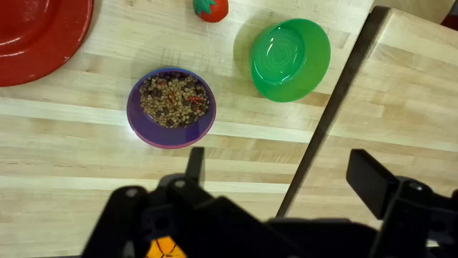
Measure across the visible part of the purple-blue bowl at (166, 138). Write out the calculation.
Real span ≈ 11.7 cm
Opposite edges: (127, 108), (215, 108)
Span in the image = 215 − 127 = 88 px
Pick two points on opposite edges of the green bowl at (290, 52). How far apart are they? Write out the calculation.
Real span ≈ 11.1 cm
Opposite edges: (278, 23), (303, 96)
Span in the image = √((303 − 278)² + (96 − 23)²) = 77 px
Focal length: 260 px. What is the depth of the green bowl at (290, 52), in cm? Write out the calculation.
Distance from the camera = focal length × real span ÷ span in the image = 260 × 11.1 ÷ 77 = 37.5 cm
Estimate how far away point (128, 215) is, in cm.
9.2
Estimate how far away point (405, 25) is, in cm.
42.8
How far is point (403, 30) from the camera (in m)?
0.430
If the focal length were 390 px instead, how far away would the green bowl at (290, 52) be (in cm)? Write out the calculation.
Distance from the camera = focal length × real span ÷ span in the image = 390 × 11.1 ÷ 77 = 56.2 cm
